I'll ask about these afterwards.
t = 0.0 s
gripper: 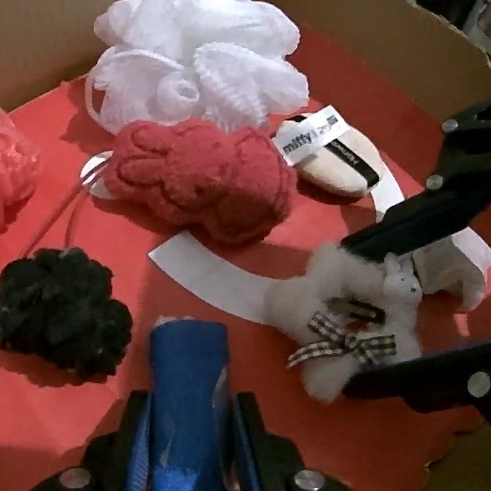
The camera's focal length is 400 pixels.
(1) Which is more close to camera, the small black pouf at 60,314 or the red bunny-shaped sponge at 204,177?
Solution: small black pouf
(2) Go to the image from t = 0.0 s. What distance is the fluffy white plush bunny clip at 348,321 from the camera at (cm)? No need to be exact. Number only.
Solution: 13
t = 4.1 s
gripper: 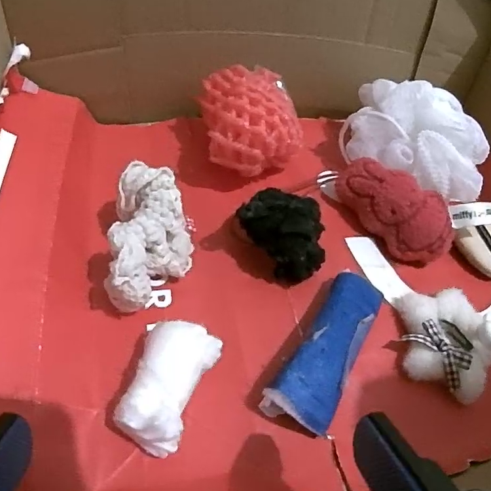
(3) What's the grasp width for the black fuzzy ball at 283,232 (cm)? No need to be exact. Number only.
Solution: 3
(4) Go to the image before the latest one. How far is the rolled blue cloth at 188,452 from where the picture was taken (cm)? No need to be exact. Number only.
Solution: 10
